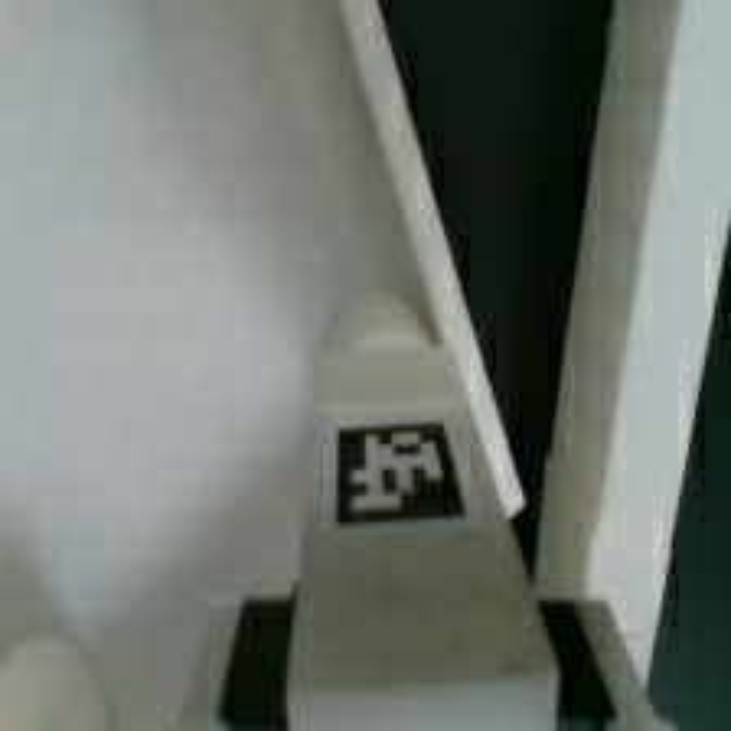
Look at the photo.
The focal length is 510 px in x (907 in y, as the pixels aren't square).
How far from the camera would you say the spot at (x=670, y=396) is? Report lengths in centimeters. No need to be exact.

12 centimeters.

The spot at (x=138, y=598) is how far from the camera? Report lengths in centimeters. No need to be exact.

15 centimeters.

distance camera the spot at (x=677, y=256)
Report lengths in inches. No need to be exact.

5 inches.

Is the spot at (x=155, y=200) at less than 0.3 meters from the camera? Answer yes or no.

Yes.

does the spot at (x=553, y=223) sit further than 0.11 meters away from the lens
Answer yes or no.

Yes.

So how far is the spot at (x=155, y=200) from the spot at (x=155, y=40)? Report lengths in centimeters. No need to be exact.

2 centimeters.

